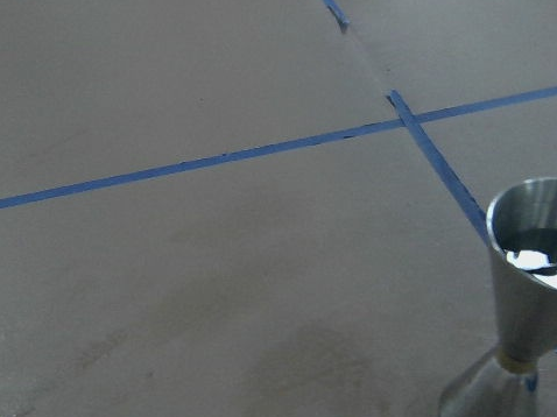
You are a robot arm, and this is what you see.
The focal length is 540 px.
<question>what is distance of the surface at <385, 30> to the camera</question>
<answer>498mm</answer>
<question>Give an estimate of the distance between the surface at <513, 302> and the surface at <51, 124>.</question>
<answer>384mm</answer>
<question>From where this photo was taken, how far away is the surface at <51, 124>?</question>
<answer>435mm</answer>
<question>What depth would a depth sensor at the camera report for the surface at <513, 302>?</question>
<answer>164mm</answer>
